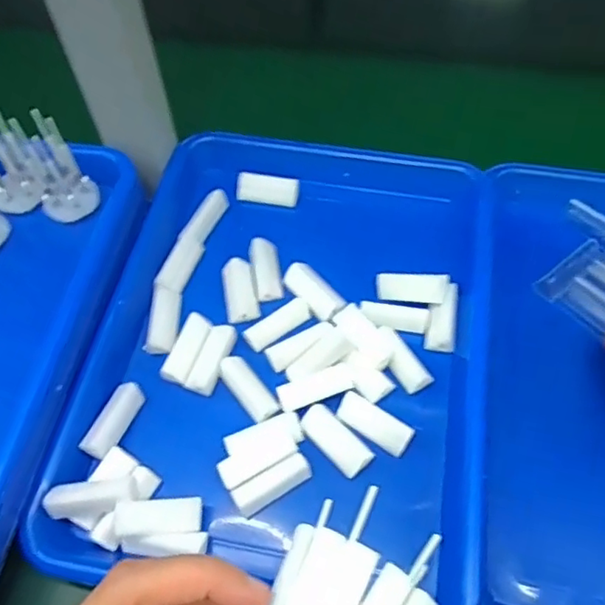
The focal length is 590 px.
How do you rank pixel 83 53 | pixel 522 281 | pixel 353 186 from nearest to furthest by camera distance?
1. pixel 83 53
2. pixel 522 281
3. pixel 353 186

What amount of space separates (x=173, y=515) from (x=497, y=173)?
33.4cm

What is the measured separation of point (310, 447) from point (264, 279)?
0.127 meters

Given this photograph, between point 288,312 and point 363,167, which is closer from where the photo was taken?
point 288,312

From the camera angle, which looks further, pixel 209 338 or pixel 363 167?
pixel 363 167

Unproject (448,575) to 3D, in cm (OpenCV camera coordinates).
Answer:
(7.8, 14.6, 31.2)

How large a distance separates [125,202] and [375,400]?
0.220 m

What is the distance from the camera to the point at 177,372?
380 mm

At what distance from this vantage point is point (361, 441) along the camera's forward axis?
35.7cm

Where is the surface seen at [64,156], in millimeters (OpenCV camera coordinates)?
(-165, -101, 407)

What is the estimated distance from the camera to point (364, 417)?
36.0 cm

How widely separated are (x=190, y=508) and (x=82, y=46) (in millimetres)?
291

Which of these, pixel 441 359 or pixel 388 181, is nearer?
pixel 441 359

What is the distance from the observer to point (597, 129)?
1179 millimetres

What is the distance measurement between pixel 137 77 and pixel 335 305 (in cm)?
20.7

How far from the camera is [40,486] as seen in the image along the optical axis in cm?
33.1

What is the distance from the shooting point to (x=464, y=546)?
30.9cm

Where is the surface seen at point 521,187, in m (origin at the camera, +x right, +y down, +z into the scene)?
(0.174, -0.091, 0.465)

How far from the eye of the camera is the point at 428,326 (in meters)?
0.398

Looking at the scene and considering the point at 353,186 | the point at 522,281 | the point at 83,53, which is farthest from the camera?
the point at 353,186

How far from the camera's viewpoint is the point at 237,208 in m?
0.464

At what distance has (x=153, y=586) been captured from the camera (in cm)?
18.8

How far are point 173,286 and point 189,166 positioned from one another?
0.107 metres
